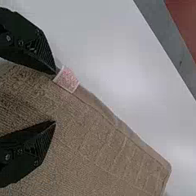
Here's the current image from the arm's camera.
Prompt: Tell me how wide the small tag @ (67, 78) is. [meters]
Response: 0.026m

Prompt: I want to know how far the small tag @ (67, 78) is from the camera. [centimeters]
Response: 20.2cm

